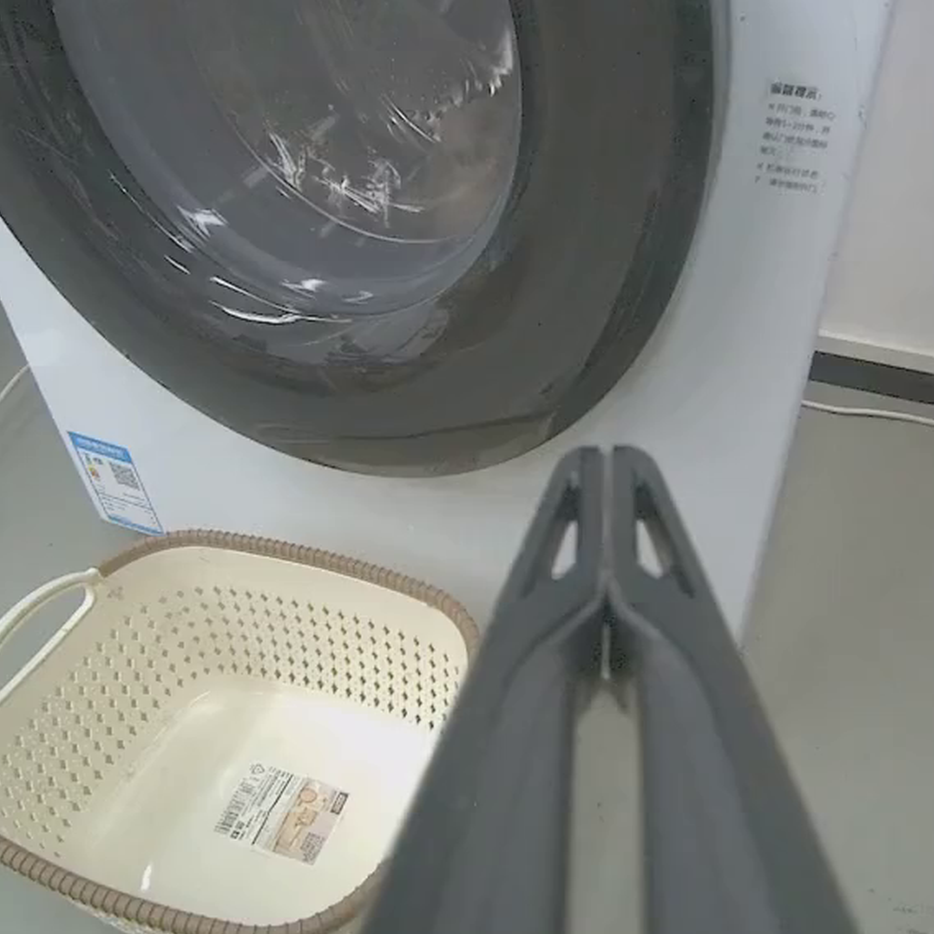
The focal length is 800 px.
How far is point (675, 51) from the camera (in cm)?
30.7
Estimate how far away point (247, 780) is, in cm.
59.9
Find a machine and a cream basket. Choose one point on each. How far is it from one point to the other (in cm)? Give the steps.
Machine: pixel (398, 105), depth ≈ 46.1 cm
Cream basket: pixel (178, 773), depth ≈ 60.0 cm
Offset across the image ≈ 49.1 cm
Depth offset = 60.0 - 46.1 = 13.9 cm
Straight-line distance = sqrt(offset across the image^2 + depth offset^2) = sqrt(49.1^2 + 13.9^2) = 51.0 cm
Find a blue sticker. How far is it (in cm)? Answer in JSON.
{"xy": [105, 458], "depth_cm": 70.3}
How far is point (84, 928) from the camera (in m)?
0.520
